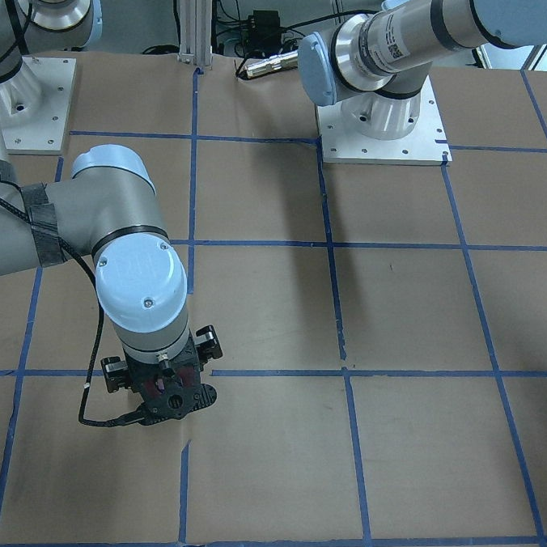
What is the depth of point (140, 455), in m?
0.792
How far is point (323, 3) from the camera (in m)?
2.374
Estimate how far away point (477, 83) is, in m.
1.213
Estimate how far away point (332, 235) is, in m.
0.994
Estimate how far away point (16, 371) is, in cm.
83.9
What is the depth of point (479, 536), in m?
0.755
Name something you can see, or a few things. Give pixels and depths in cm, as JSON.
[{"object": "aluminium frame post", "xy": [195, 39], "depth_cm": 114.5}, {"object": "black power adapter box", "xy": [260, 32], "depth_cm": 223.9}]
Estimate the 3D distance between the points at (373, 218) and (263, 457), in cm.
47.7
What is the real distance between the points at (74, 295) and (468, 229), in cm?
69.5
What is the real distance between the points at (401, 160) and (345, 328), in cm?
38.6
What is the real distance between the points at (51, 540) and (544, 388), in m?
0.748
